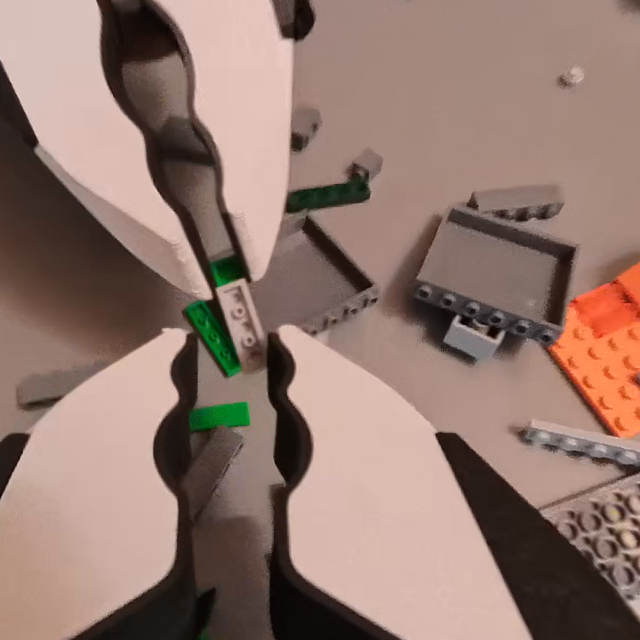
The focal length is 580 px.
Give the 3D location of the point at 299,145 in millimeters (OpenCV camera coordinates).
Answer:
(-11, -71, 250)

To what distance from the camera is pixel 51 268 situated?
21.8cm

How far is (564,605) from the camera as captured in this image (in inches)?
2.77

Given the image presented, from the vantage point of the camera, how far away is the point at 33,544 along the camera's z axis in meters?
0.07

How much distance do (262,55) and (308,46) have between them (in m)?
0.16

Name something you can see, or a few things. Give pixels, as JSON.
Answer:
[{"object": "green plate", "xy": [211, 341]}]

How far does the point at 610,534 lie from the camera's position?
18.4 centimetres

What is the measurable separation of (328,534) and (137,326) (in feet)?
0.50

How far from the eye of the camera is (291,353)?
11.6 cm

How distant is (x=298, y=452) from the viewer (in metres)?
0.09

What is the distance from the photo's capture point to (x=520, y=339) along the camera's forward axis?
21.6cm

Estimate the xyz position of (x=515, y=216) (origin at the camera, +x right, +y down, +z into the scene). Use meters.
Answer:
(0.072, -0.037, 0.239)

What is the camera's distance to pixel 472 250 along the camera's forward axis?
23.0 cm
